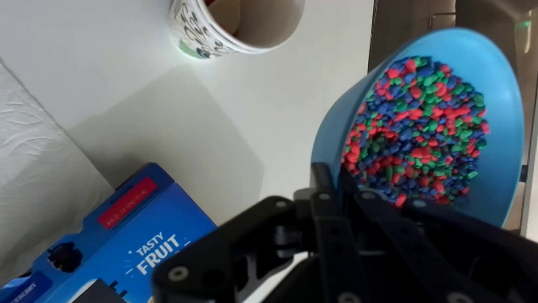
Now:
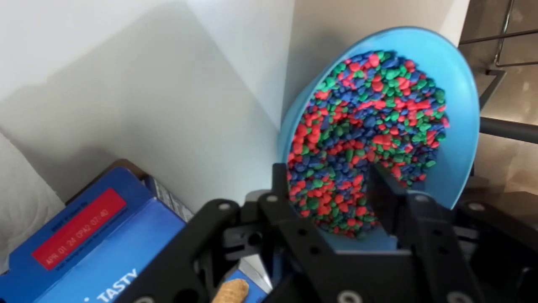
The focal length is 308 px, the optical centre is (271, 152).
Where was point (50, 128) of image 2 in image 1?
[104, 143]
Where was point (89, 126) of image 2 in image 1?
[128, 142]
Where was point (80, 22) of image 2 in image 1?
[128, 78]
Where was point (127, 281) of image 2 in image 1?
[156, 241]
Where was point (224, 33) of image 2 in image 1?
[212, 84]
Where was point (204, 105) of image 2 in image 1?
[200, 129]
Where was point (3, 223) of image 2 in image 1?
[72, 205]
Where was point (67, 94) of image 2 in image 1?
[117, 121]
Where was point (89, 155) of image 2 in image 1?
[127, 161]
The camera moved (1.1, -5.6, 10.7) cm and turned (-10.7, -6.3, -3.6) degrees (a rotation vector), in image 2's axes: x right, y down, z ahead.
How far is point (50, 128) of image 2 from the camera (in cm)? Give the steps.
Match in image 1: (104, 143)
Lens distortion: small
With the camera's turn undone = (104, 143) rotated by (10.7, 6.3, 3.6) degrees = (145, 77)
Disparity in x = 145 - 50 = 95 px
Pixels from centre = 145 - 271 = -126 px
Depth = (focal length * move right - pixels from centre * move ahead) / disparity = (308 * 1.1 - (-126) * 10.7) / 95 = (338.8 - (-1348.2)) / 95 = 1687 / 95 = 17.8 cm
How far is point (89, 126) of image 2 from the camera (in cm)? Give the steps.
Match in image 1: (128, 142)
Lens distortion: small
With the camera's turn undone = (128, 142) rotated by (10.7, 6.3, 3.6) degrees = (167, 77)
Disparity in x = 167 - 89 = 78 px
Pixels from centre = 167 - 271 = -104 px
Depth = (focal length * move right - pixels from centre * move ahead) / disparity = (308 * 1.1 - (-104) * 10.7) / 78 = (338.8 - (-1112.8)) / 78 = 1451.6 / 78 = 18.6 cm
